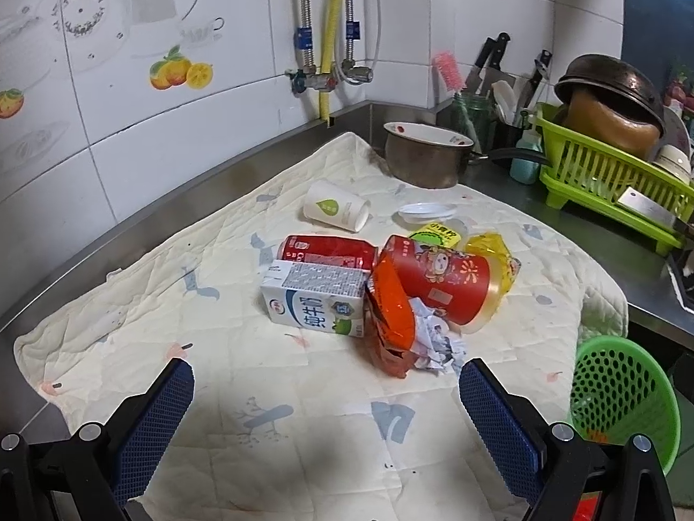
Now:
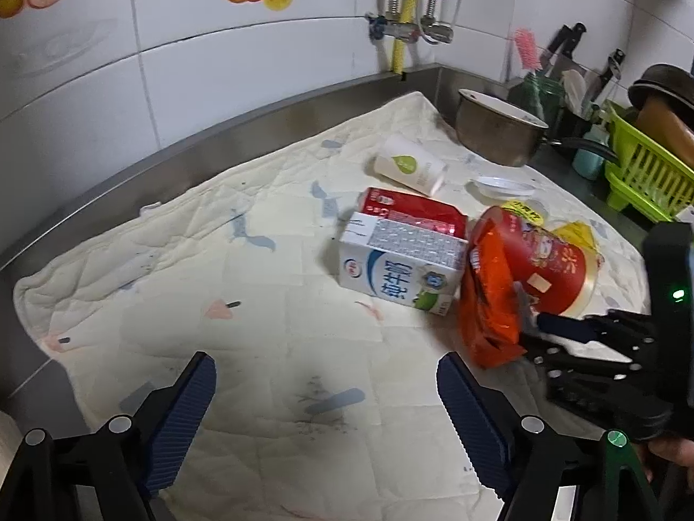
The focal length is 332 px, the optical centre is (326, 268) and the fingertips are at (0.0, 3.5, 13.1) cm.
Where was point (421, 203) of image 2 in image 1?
[333, 242]
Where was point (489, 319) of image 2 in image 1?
[386, 334]
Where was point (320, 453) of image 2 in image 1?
[258, 458]
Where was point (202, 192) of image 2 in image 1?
[155, 256]
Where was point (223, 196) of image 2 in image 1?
[173, 257]
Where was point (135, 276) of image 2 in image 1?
[108, 329]
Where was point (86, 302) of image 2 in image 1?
[71, 354]
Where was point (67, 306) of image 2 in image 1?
[56, 357]
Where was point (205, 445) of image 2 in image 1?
[169, 458]
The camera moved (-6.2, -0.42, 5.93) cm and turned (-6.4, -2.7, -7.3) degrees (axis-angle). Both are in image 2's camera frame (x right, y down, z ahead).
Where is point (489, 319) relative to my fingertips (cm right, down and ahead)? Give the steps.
Match in image 1: (386, 334)
Lens distortion: too large to triangulate
Depth by eye: about 21.5 cm
Right of the camera: about 11.6 cm
Down from the camera: about 3.6 cm
From the fingertips = (right, down, depth) - fingertips = (11.6, 3.6, 21.5) - (0.0, 3.5, 13.1) = (11.6, 0.1, 8.4) cm
Between the fingers? no
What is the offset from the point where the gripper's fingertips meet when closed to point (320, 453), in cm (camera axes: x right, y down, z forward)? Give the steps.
Match in image 1: (258, 458)
Lens distortion: too large to triangulate
Depth by eye: about 21.3 cm
Right of the camera: about -0.4 cm
Down from the camera: about 13.3 cm
From the fingertips = (right, down, depth) - fingertips = (-0.4, 13.3, 21.3) - (0.0, 3.5, 13.1) = (-0.4, 9.8, 8.2) cm
Between the fingers? no
